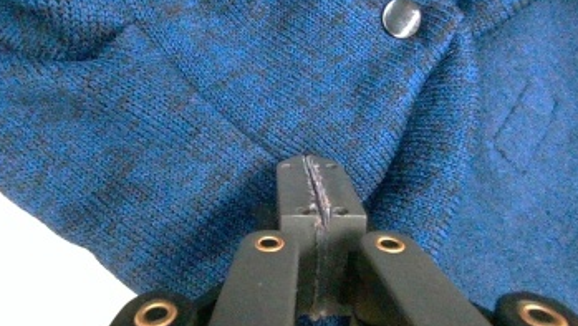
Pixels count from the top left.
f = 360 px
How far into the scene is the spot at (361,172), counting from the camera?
The spot at (361,172) sits about 9.8 cm away.

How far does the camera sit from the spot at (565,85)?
Approximately 14.7 cm.

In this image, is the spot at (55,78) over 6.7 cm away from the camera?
Yes.

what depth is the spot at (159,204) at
I'd estimate 10.5 cm.

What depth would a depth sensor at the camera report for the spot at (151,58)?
Roughly 11.1 cm from the viewpoint.

